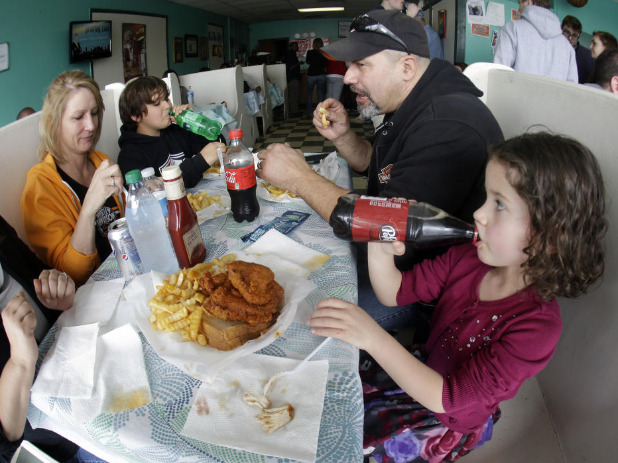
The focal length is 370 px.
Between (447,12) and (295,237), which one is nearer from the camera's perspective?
(295,237)

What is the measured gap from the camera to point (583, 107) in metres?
1.07

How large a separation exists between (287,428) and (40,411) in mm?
505

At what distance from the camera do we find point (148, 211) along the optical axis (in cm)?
103

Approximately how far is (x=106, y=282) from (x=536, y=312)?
1073 millimetres

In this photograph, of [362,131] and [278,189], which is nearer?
[278,189]

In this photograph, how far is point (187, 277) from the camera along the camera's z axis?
3.03 feet

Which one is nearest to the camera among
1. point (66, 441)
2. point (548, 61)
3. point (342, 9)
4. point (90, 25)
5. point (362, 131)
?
point (66, 441)

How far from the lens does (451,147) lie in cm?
107

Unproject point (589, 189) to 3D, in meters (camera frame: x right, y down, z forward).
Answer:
(0.57, -0.09, 0.76)

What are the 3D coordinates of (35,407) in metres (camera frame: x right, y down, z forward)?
(-0.55, 0.35, 0.75)

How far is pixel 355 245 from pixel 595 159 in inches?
26.1

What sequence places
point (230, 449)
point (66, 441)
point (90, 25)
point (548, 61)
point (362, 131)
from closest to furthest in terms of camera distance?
point (230, 449) → point (66, 441) → point (548, 61) → point (90, 25) → point (362, 131)

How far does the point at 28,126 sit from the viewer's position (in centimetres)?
164

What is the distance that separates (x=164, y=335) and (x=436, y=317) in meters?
0.74

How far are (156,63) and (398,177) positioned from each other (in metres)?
8.20

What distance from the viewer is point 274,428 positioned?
2.07 ft

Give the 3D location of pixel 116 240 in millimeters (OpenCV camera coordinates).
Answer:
(-505, 23, 983)

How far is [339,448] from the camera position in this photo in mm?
610

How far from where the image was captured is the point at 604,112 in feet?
3.19

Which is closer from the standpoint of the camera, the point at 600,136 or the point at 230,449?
the point at 230,449

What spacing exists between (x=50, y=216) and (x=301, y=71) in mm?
12150

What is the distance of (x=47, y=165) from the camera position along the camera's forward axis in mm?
1472
